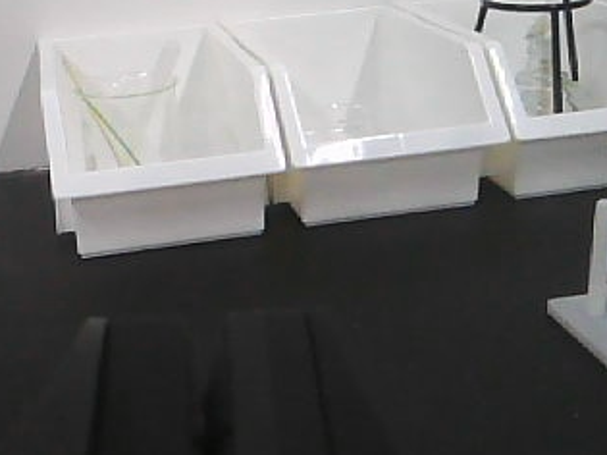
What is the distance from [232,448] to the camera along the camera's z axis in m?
0.090

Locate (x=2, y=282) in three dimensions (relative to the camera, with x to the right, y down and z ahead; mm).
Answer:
(-194, 36, 604)

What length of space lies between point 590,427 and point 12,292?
344mm

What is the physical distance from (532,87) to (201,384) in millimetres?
685

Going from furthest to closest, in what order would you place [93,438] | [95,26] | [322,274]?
[95,26] > [322,274] > [93,438]

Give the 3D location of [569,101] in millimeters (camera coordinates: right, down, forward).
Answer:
(207, -100, 765)

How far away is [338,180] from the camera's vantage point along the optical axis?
0.657 metres

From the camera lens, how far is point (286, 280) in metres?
0.596

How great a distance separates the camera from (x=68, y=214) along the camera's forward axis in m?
0.669

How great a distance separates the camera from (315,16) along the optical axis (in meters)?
0.831

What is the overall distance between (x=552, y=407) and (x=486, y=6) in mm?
384

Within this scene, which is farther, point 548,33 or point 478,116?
point 548,33

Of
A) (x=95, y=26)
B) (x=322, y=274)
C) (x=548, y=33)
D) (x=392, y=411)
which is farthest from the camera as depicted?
(x=95, y=26)

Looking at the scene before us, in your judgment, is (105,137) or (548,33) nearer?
(105,137)

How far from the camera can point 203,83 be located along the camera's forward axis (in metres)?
0.778

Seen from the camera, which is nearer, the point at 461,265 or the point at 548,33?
the point at 461,265

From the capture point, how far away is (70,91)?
64.5 cm

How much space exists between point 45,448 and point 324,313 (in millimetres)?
472

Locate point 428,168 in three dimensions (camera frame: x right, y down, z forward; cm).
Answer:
(8.7, -4.1, 67.3)

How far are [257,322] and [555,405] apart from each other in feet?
1.268

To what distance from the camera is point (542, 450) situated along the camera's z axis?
1.446 feet

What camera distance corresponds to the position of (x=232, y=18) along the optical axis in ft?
2.677

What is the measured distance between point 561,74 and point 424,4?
18.0cm
